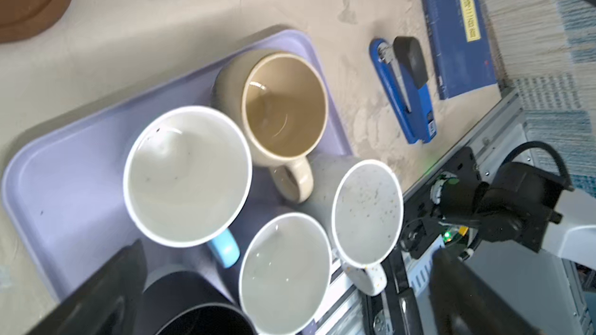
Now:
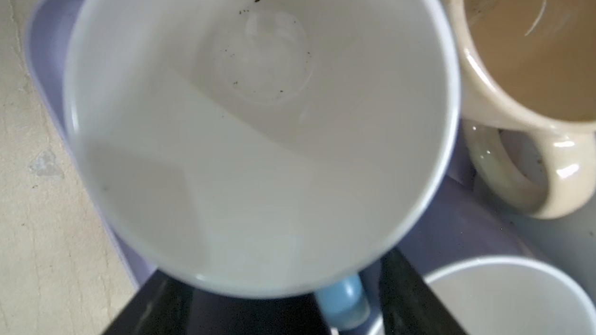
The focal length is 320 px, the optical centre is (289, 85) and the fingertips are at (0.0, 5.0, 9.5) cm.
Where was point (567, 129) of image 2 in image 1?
[296, 158]
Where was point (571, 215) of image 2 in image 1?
[310, 196]
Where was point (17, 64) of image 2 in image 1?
out of view
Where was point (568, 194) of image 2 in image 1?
[305, 186]
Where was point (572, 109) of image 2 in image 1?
[296, 151]
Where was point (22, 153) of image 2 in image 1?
out of view
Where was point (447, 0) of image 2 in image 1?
[243, 128]
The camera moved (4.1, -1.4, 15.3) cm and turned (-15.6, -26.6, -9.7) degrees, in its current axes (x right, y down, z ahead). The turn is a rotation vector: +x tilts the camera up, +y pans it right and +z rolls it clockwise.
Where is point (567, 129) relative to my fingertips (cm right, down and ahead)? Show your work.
In image 1: (296, 158)
Lens distortion: small
Corrected for the turn = (296, 158) rotated by (15.6, 26.6, 9.7) degrees = (449, 86)
Shift in x = 449 − 567 = -118 px
Pixels from centre = 449 − 289 = 160 px
Depth = (focal length × move right − pixels from centre × move ahead) / shift = (320 × 4.1 − 160 × 15.3) / (-118) = (1312 − 2448) / (-118) = -1136 / (-118) = 9.6 cm
Right of the camera = (x − centre x) × depth / focal length = (567 − 289) × 9.6 / 320 = 8.3 cm
Down from the camera = (y − centre y) × depth / focal length = (129 − 85) × 9.6 / 320 = 1.3 cm
From the fingertips = (right, down, depth) − fingertips = (8.3, 1.3, 9.6) − (0.0, 5.0, 9.5) = (8.3, -3.7, 0.1) cm
Between the fingers? no
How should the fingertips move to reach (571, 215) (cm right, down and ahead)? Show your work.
In image 1: (310, 196)
Lens distortion: small
Corrected for the turn = (310, 196) rotated by (15.6, 26.6, 9.7) degrees = (455, 128)
Shift in x = 455 − 571 = -116 px
Pixels from centre = 455 − 289 = 166 px
Depth = (focal length × move right − pixels from centre × move ahead) / shift = (320 × 4.1 − 166 × 15.3) / (-116) = (1312 − 2539.8) / (-116) = -1227.8 / (-116) = 10.6 cm
Right of the camera ≈ 9.4 cm
Down from the camera ≈ 4.1 cm
From the fingertips = (right, down, depth) − fingertips = (9.4, 4.1, 10.6) − (0.0, 5.0, 9.5) = (9.4, -0.9, 1.1) cm
Between the fingers? no
